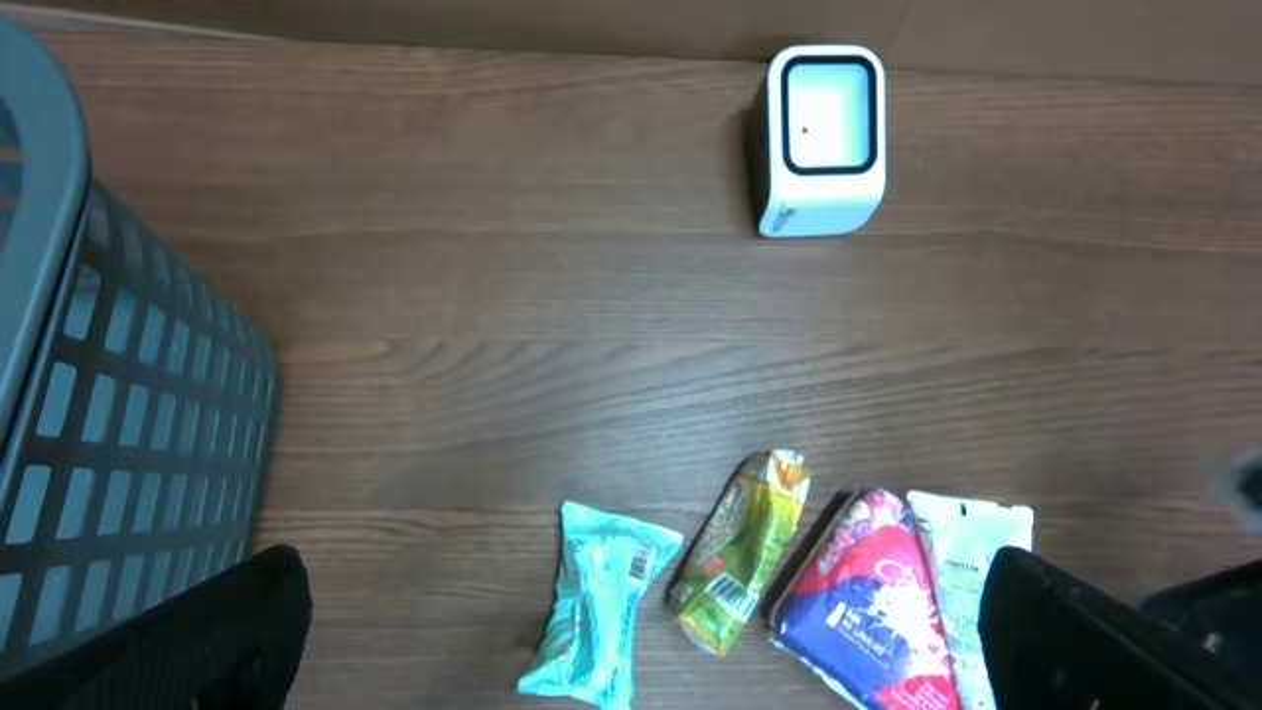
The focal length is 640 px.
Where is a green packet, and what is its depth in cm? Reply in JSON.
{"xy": [740, 578], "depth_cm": 40.7}
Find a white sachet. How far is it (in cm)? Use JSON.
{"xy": [963, 590], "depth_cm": 44.4}
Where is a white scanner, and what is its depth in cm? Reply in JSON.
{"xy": [825, 144], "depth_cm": 46.8}
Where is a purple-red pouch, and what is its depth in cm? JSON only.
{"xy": [856, 630], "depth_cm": 40.2}
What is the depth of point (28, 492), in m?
0.216
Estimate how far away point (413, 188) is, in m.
0.507
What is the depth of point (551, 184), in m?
0.518
